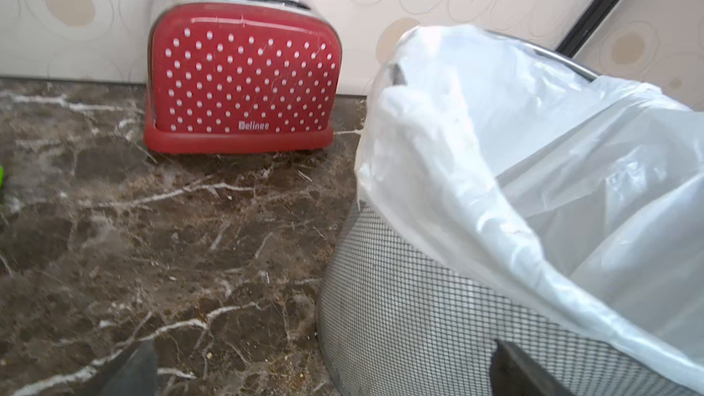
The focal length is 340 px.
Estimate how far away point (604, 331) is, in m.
0.118
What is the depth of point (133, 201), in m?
0.414
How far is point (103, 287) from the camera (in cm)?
34.5
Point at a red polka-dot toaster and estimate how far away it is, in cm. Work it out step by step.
Location: (245, 54)
Endpoints: (149, 44), (341, 54)
Size in pixels = sqrt((341 - 149)^2 + (54 - 44)^2) = 192 px
Real size ≈ 23.5 cm
Depth = focal length * real size / size in pixels = 340 * 23.5 / 192 = 41.6 cm
